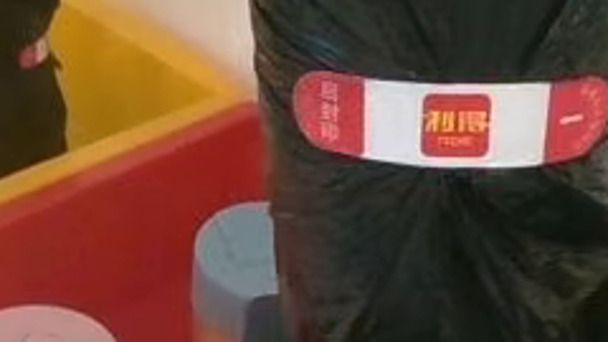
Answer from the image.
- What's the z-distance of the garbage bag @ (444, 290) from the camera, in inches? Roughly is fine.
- The camera is separated from the garbage bag @ (444, 290) by 5 inches.
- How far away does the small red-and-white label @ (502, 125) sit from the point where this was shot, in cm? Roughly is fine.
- The small red-and-white label @ (502, 125) is at a depth of 12 centimeters.
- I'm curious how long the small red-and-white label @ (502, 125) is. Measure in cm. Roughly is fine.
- The length of the small red-and-white label @ (502, 125) is about 4 centimeters.
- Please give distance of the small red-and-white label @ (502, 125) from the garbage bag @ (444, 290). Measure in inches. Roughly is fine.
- The real-world distance between the small red-and-white label @ (502, 125) and the garbage bag @ (444, 290) is approximately 1 inch.
